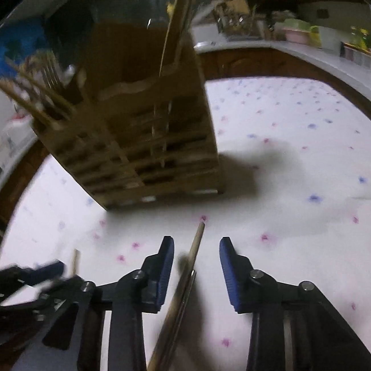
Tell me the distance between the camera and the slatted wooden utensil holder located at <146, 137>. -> About 12.2 centimeters.
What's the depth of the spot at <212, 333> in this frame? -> 8.7 centimeters.
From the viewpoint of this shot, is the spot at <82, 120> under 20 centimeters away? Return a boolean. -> True
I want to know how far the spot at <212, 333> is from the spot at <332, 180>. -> It comes to 17.3 centimeters.
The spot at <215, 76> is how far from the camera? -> That's 96.9 centimeters.
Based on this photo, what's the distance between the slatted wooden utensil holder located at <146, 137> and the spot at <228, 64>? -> Just about 109.6 centimeters.
